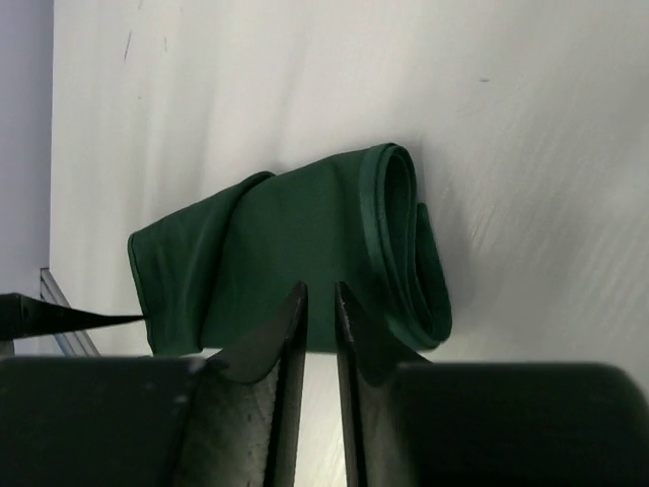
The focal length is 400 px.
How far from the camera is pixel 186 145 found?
0.27 metres

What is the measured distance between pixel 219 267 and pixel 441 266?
13.1 centimetres

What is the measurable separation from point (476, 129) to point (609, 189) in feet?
0.15

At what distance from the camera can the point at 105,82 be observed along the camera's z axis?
1.157 feet

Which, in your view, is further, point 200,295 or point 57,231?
point 57,231

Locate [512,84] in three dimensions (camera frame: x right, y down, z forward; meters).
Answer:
(0.063, -0.053, 0.132)

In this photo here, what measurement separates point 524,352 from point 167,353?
23.3 centimetres

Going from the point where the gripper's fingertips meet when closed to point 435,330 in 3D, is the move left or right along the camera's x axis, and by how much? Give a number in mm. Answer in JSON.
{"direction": "right", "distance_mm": 43}

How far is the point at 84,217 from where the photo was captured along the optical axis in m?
0.43

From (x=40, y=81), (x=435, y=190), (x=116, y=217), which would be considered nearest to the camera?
(x=435, y=190)

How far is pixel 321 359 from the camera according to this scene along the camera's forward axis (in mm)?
207

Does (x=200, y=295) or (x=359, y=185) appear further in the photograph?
(x=200, y=295)

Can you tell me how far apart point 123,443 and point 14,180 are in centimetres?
61.7

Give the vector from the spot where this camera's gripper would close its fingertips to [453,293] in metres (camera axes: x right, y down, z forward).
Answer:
(0.052, 0.002, 0.005)

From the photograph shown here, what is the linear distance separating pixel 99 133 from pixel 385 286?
35.2 cm

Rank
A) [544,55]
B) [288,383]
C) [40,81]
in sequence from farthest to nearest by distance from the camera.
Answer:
1. [40,81]
2. [544,55]
3. [288,383]

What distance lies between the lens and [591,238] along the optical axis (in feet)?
0.40

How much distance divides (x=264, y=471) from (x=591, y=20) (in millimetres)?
147

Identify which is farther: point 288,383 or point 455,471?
point 288,383

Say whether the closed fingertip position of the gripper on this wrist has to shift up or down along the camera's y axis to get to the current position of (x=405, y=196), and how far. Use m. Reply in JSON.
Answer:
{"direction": "up", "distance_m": 0.035}

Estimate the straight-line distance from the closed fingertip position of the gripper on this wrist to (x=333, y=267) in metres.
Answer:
0.02

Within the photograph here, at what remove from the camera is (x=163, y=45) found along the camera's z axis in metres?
0.28

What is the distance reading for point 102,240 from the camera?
397 millimetres

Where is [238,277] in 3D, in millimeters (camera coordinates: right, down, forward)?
(-48, 19, 219)

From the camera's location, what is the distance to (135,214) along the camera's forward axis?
339 mm

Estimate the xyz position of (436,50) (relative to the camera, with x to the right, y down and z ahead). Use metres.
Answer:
(0.042, -0.073, 0.149)

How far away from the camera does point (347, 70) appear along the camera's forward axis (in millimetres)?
177
